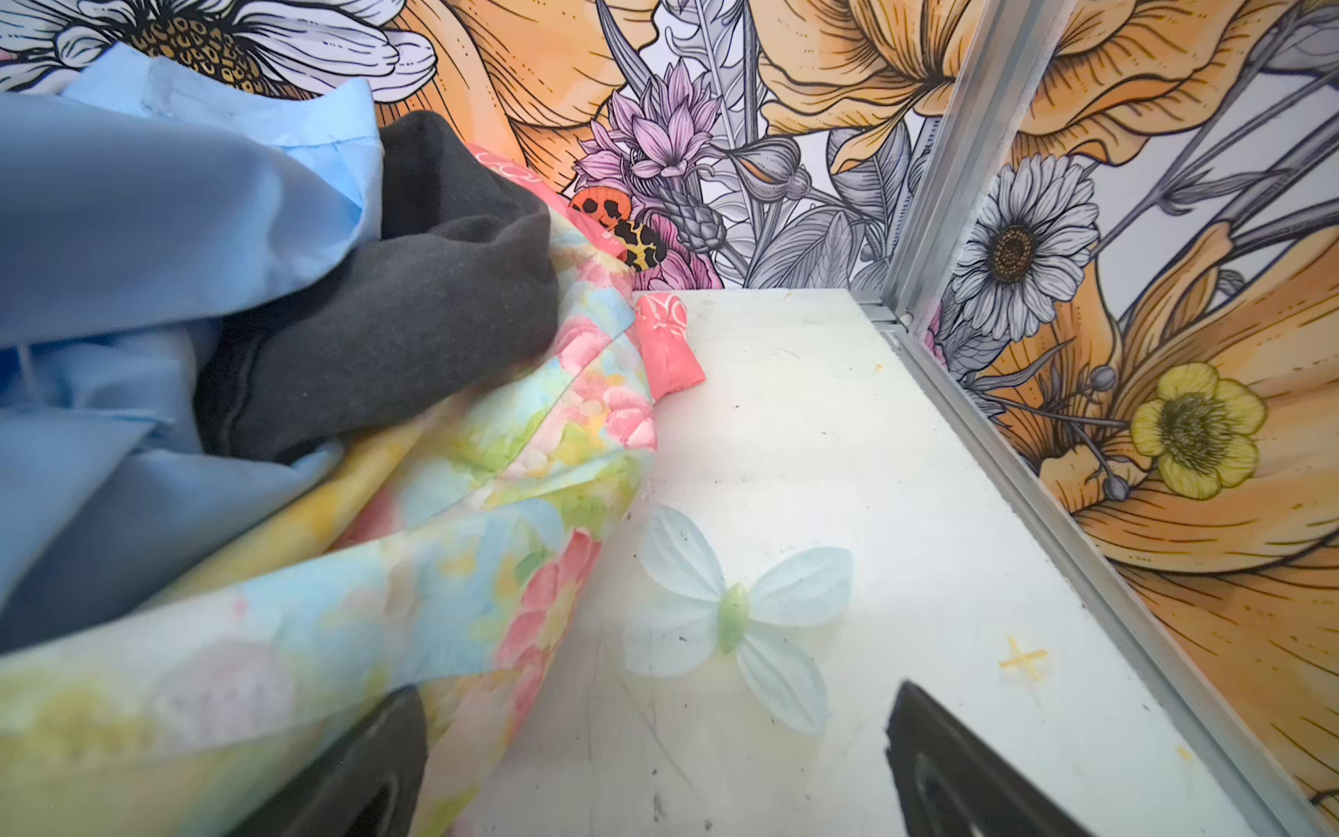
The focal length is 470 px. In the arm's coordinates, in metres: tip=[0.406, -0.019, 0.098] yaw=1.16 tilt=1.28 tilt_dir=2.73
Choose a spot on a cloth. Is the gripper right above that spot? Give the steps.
Cloth: pixel (434, 309)
Going straight down, the gripper lands at: (647, 815)
Error right in the image ≈ -0.069 m
Error up in the image ≈ 0.102 m
Image right, in the arm's axes = (cos(yaw), sin(yaw)) = (cos(1.16), sin(1.16)) = (0.399, 0.917)
Image up, in the arm's axes = (-sin(yaw), cos(yaw)) = (-0.917, 0.399)
Move = error right × image right + error up × image up = -0.069 × (0.399, 0.917) + 0.102 × (-0.917, 0.399) = (-0.121, -0.023) m
Goal = tip + move = (0.406, -0.019) + (-0.121, -0.023) = (0.285, -0.042) m
Distance to move = √((-0.121)² + (-0.023)²) = 0.123 m
Lined up (within 0.02 m)? 0.123 ≥ 0.02, so no
